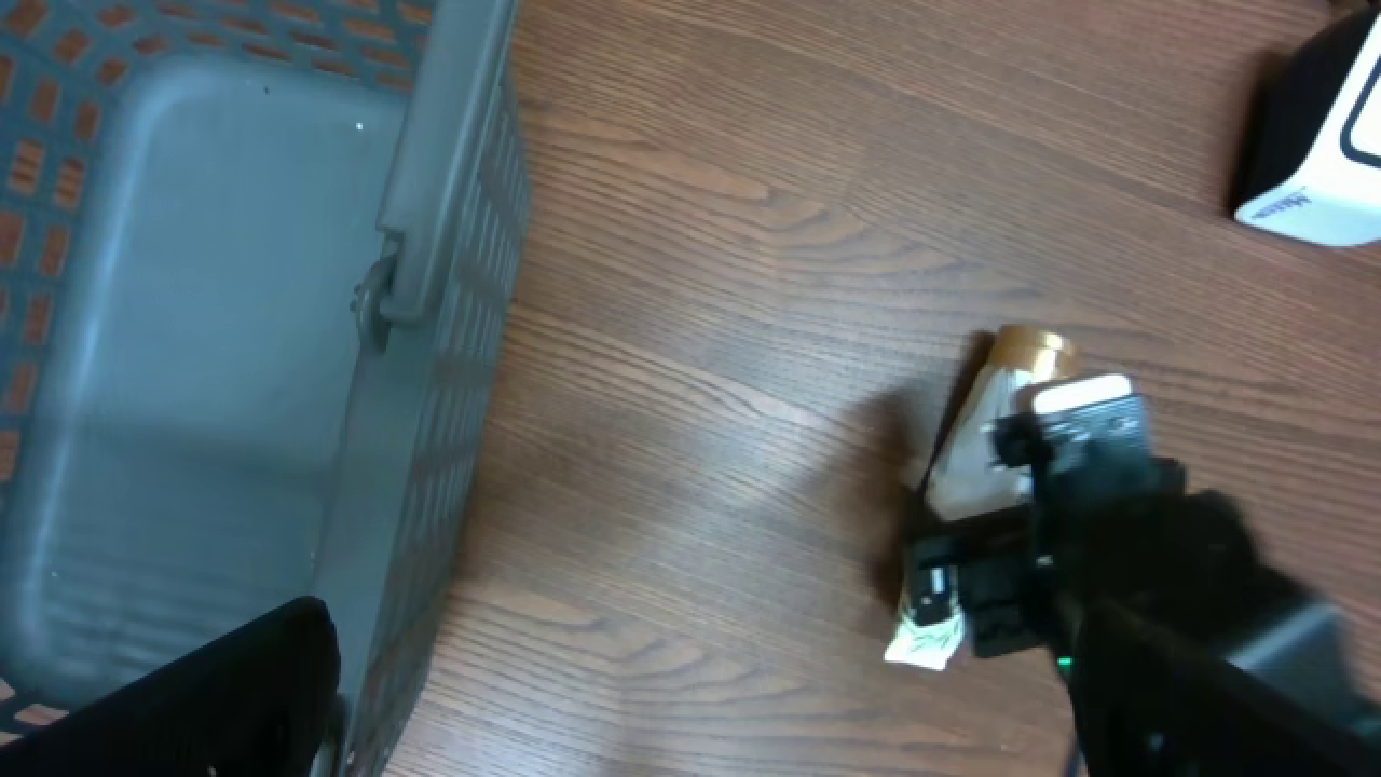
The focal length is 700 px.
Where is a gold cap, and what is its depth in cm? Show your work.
Pixel: (1032, 352)
Endpoints: (996, 341), (1076, 367)
Span in the image = sqrt((1076 - 996)**2 + (367 - 341)**2) = 84 px
Real span ~ 4.9 cm
Distance = focal length * real span / span in the image = 700 * 4.9 / 84 = 40.8 cm
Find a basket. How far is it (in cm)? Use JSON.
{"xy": [266, 175], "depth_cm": 40.5}
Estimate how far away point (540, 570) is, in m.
0.423
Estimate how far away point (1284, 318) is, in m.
0.460
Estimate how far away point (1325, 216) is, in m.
0.426
